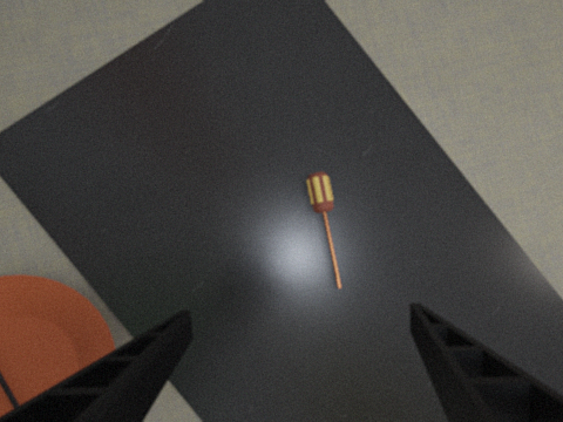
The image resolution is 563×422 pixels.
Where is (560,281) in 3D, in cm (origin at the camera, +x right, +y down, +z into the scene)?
(32.1, 8.2, 40.2)

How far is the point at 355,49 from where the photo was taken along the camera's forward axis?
16.19 inches

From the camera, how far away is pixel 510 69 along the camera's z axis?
1.387ft

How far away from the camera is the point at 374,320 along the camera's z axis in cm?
38.5

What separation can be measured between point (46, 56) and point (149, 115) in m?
0.115

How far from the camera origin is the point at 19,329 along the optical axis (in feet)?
1.203

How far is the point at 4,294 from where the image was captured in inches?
14.22

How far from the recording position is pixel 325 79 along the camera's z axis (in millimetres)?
406

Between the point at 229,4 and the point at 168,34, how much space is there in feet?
0.240

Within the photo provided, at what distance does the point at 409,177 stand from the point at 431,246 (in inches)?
3.12

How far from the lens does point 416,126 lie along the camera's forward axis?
40.7 centimetres

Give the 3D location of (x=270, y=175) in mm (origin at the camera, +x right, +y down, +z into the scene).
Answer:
(-10, -37, 393)

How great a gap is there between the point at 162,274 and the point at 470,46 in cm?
42.9

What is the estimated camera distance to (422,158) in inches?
15.90
